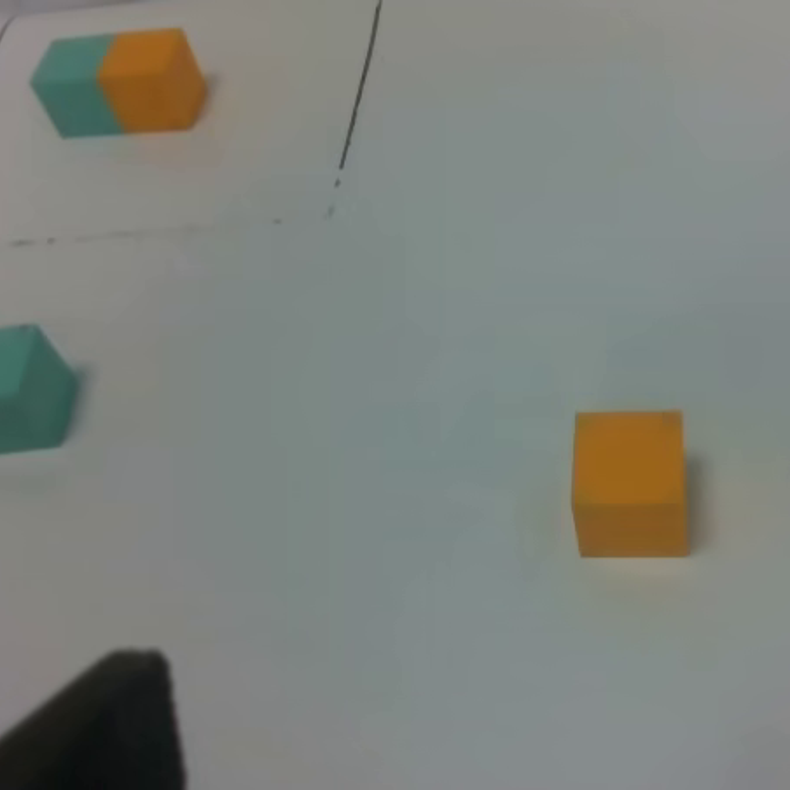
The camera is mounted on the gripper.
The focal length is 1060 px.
the orange cube lateral side relative to the gripper: right
remaining end effector advance to the orange cube: 0.241 metres
